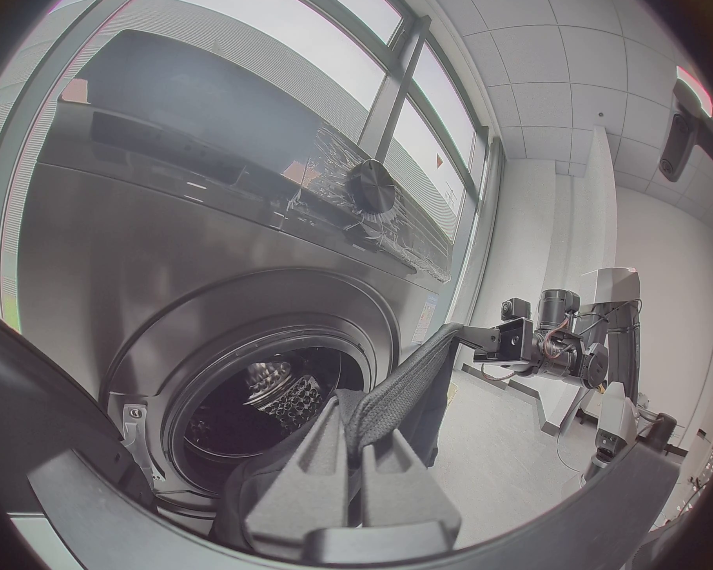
Q: Could you tell me how far apart point <520, 415> and point <470, 202> really are? Answer in metres.
A: around 2.18 m
Q: What's the depth of point <470, 202> in this frame? Answer in metres.
A: around 1.97 m
Q: If you measured from the camera, how much farther would point <418, 156> be than point <291, 299>? Answer in metres.
A: around 1.08 m
